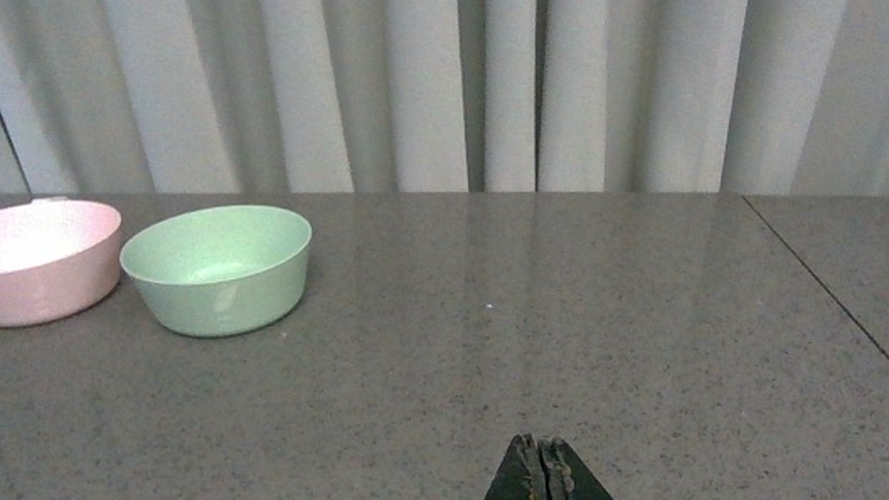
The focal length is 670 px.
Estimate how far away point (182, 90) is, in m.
0.595
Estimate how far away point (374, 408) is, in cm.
35.6
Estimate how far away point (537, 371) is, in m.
0.383
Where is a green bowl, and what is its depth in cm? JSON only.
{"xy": [209, 251], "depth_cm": 48.5}
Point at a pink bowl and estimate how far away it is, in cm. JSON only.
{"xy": [63, 275], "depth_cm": 41.6}
